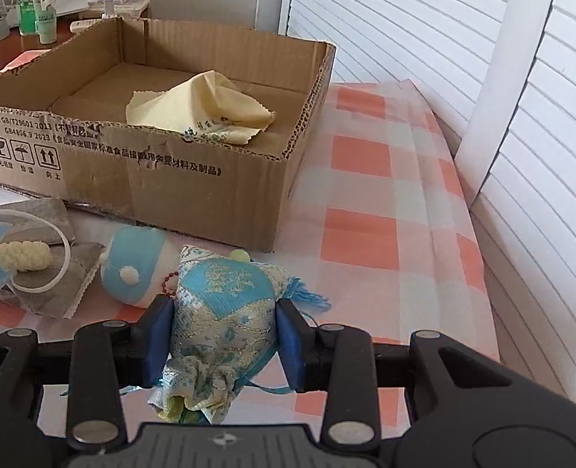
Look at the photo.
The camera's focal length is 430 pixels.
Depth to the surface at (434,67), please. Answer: 513 millimeters
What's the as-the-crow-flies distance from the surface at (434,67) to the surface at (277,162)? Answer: 382 millimeters
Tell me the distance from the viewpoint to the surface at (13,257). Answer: 191 millimeters
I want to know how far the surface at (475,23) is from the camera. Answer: 422 millimeters
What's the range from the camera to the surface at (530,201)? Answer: 350 millimeters
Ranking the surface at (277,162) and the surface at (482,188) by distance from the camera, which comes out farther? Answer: the surface at (482,188)
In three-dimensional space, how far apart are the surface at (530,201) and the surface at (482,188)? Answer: 69 millimeters
